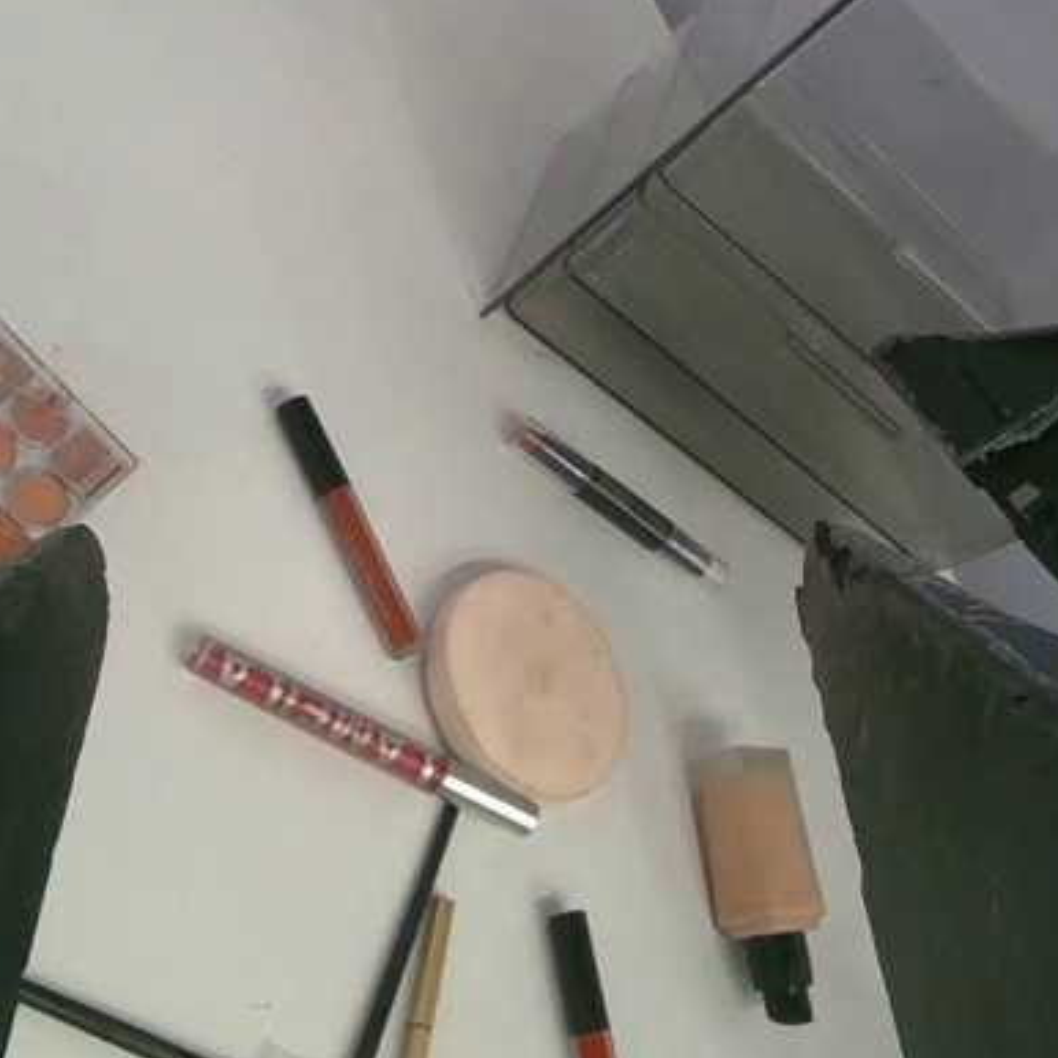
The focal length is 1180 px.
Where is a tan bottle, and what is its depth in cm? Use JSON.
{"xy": [768, 908], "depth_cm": 44.0}
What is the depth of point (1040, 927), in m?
0.09
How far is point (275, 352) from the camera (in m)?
0.46
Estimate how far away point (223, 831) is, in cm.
35.6
